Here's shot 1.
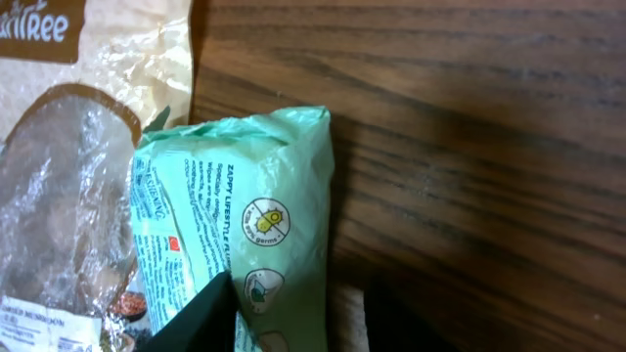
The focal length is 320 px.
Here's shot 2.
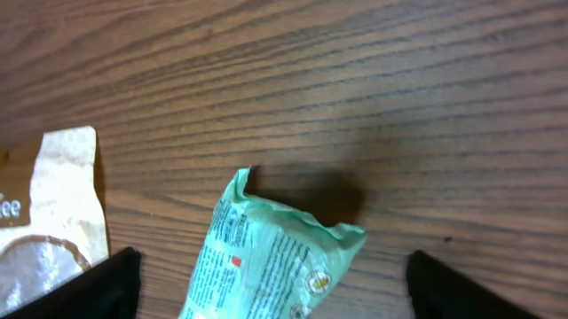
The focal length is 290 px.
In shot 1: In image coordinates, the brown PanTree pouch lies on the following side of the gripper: left.
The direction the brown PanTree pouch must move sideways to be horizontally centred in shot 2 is right.
